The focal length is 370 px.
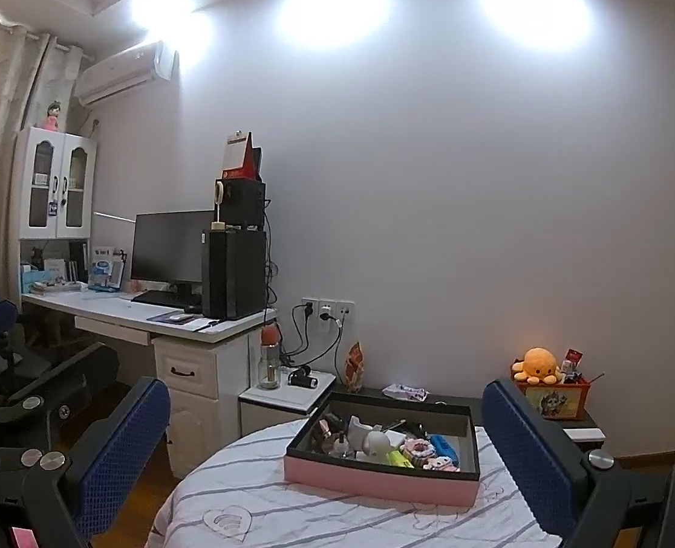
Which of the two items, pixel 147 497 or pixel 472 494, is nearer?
pixel 472 494

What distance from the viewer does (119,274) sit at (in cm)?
199.8

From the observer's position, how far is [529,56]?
53.62 inches

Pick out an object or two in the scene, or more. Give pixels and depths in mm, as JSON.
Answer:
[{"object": "table", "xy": [331, 545], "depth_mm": 356}]

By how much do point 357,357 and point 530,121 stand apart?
1.306 metres

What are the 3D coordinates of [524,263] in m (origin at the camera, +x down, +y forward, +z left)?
(-0.044, 1.454, -0.799)

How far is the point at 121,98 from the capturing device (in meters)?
2.019

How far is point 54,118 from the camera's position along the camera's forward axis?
1.781 meters

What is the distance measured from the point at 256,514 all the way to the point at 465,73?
1.758 m

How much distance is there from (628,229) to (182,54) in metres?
2.596

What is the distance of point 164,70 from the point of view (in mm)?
1833

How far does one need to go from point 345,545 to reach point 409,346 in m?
1.291

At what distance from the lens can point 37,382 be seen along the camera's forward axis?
9.7 cm

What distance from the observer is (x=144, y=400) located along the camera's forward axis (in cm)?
9.4

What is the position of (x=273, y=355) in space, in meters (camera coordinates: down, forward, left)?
(0.334, 1.488, 0.262)

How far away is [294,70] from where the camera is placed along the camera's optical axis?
1674 mm

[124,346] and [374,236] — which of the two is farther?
[124,346]
